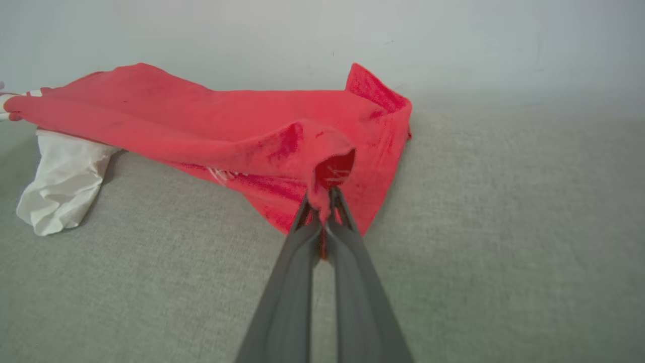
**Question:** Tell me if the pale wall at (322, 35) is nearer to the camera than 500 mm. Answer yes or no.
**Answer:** Yes.

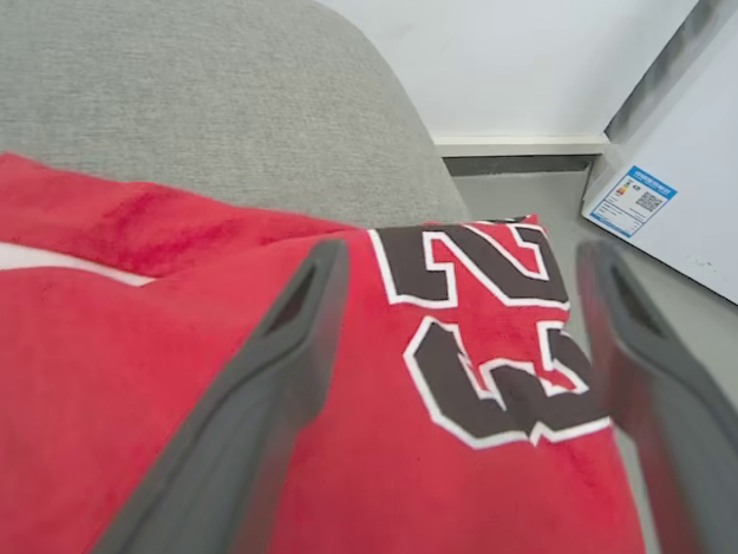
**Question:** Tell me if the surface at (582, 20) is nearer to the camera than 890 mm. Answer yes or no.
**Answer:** Yes.

